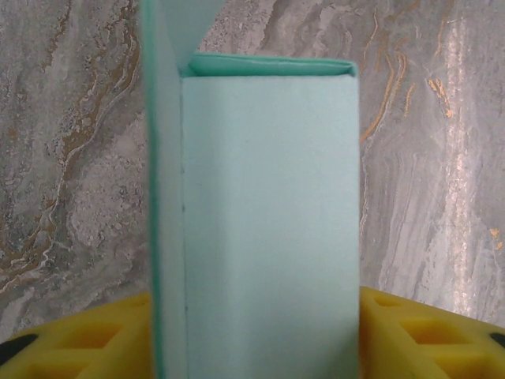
What's the offset between my fingertips and the pale aqua card paper box near [268, 198], per axis of my own frame (m)? Number only. Positive means right and up and forward.
Answer:
[0.002, 0.039, -0.004]
What's the left-right and up-down distance between where the gripper is pointing and the pale aqua-blue card paper box near [268, 220] (m)? Number only. Positive means right and up.
Answer:
[0.002, 0.034]
Tell me how far into the scene the pale aqua-blue card paper box near [268, 220] sits, measured from the camera. Report lengths in m. Number only.
Answer:
0.073
